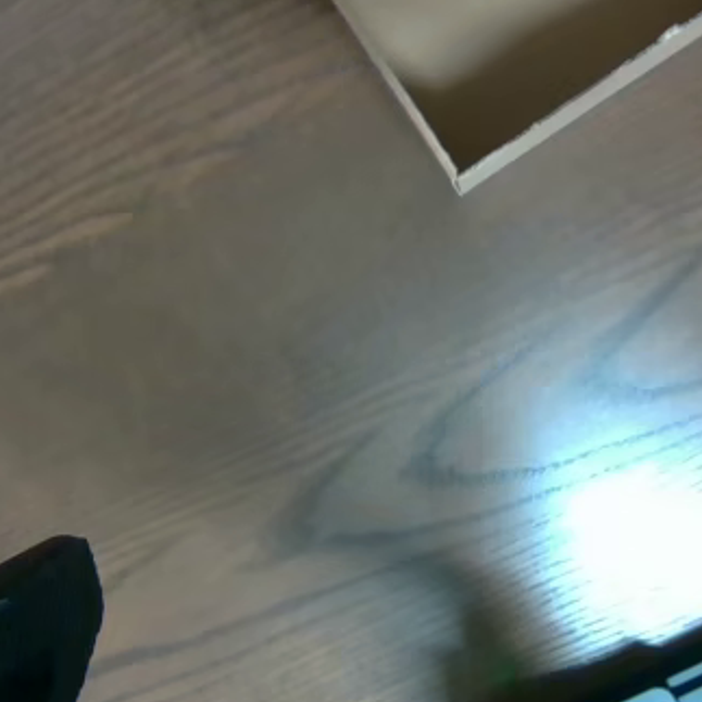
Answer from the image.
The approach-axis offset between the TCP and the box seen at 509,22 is 35.1 cm.
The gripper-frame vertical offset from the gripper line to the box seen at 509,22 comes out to 5.2 cm up.
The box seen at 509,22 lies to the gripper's right.
